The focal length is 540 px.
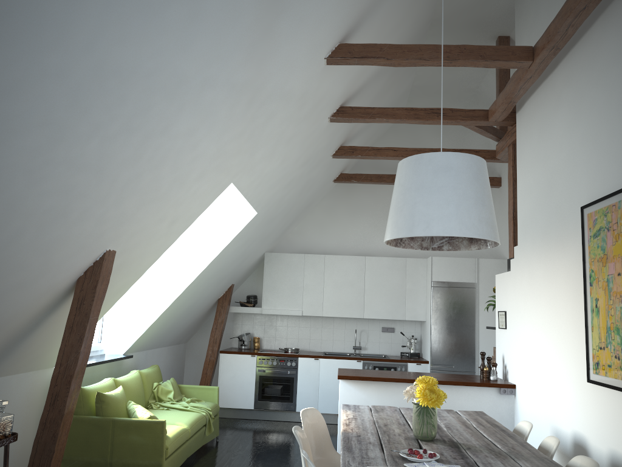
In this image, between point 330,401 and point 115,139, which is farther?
point 330,401

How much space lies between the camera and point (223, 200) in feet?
18.0

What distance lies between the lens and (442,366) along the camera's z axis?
24.2 ft

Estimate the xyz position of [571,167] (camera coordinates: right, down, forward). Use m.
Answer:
(1.93, -0.49, 4.00)

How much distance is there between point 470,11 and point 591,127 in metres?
2.66

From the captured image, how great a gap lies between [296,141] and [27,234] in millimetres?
2976

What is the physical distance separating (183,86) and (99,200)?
0.83 meters

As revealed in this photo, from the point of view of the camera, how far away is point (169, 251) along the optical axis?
6084 mm

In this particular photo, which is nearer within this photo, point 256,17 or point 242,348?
point 256,17

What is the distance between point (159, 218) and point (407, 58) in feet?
7.47

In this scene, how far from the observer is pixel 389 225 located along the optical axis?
10.8 ft

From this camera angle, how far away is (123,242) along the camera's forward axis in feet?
12.5

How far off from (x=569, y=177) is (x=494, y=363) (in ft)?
7.24

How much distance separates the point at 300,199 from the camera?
24.1 feet

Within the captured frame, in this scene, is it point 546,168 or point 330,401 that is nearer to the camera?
point 546,168

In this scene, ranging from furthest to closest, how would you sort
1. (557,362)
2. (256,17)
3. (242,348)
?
(242,348) → (557,362) → (256,17)

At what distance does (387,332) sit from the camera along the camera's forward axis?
27.0ft

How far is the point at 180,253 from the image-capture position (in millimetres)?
6071

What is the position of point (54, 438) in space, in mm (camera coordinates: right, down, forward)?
(-1666, 1327, 3497)

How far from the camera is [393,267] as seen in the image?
7.92 metres

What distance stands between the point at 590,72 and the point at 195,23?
108 inches

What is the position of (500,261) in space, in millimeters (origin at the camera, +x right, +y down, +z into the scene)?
(2663, 388, 7558)

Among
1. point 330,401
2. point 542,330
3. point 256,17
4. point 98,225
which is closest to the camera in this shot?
point 256,17
